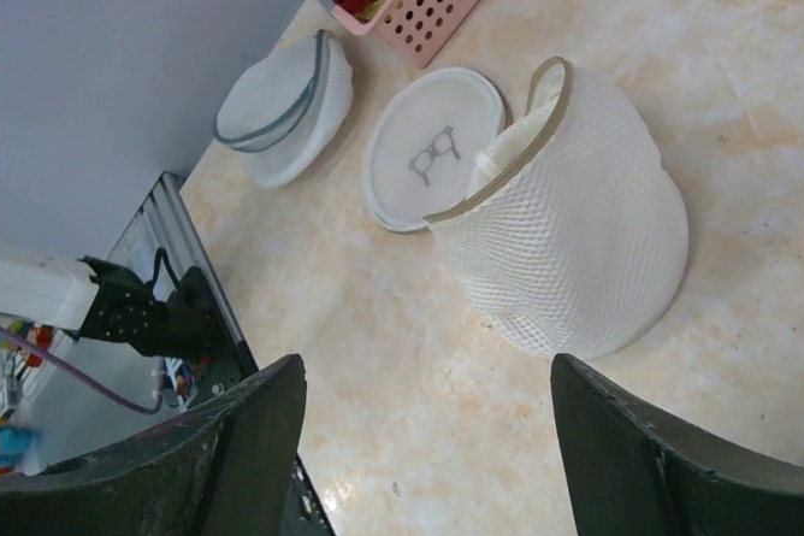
Query: Measure the laundry bag at (563,235) to the pink perforated plastic basket at (414,24), straight line. Use cm. Just the number.
Result: 29.9
Query: Grasp planning: width of the laundry bag at (563,235) in cm? Just the number.
Result: 16.2
Query: Does the pink perforated plastic basket or the laundry bag at (563,235) sit farther from the camera?
Result: pink perforated plastic basket
